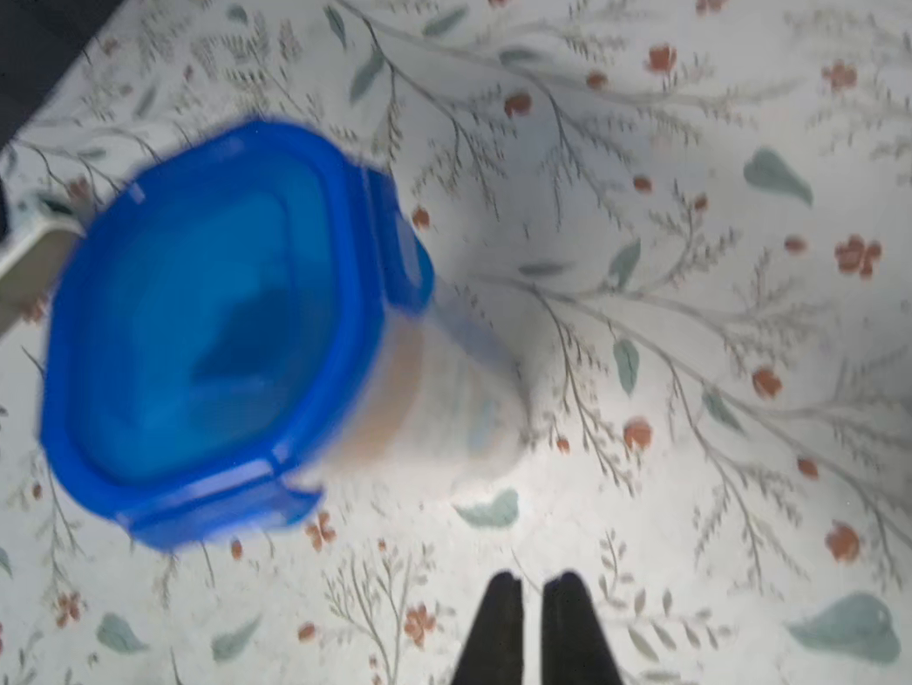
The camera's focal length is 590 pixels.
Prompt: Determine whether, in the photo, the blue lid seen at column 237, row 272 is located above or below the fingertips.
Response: The blue lid seen at column 237, row 272 appears above the fingertips in the photo.

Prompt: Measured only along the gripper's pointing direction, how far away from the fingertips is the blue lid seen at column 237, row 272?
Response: Something like 54 millimeters.

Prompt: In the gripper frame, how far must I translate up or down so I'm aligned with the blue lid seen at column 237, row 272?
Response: Move 29 millimeters up.

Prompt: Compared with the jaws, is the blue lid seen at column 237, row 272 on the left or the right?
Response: Left, I think.

